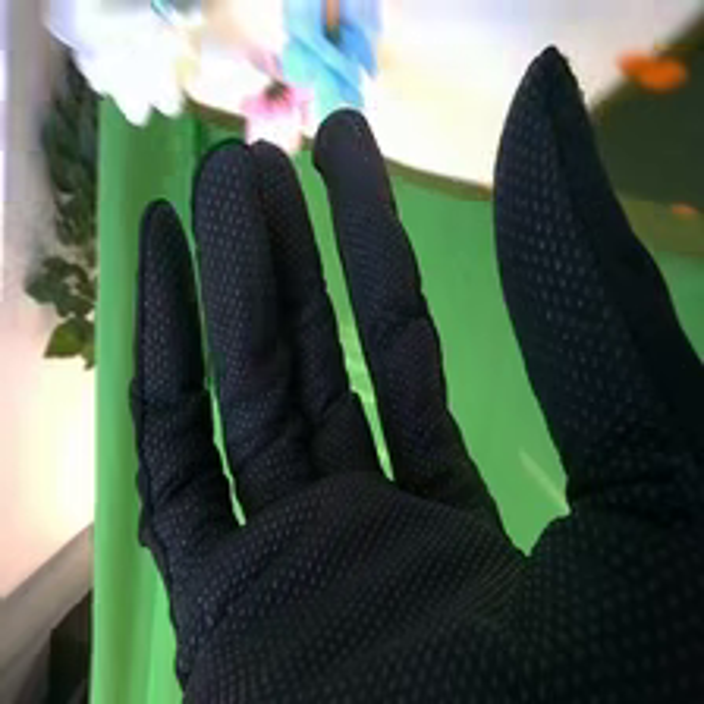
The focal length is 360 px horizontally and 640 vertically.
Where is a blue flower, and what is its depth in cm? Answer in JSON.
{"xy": [334, 70], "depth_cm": 16.7}
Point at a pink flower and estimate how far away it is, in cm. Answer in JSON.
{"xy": [278, 114], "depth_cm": 23.4}
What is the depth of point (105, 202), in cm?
78.1
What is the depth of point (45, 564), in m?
2.911
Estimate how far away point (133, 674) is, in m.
0.906
